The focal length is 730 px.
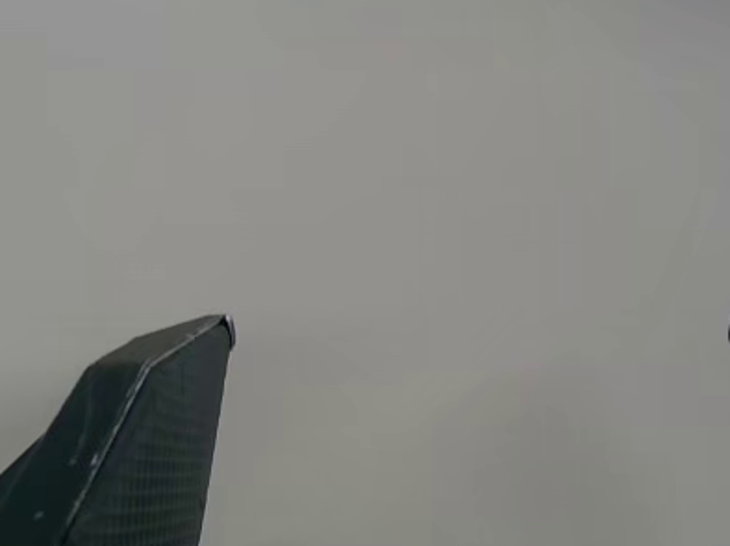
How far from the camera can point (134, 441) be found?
0.069 metres

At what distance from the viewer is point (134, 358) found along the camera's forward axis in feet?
0.249

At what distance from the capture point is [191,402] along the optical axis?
0.085 m

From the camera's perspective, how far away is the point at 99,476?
63 millimetres
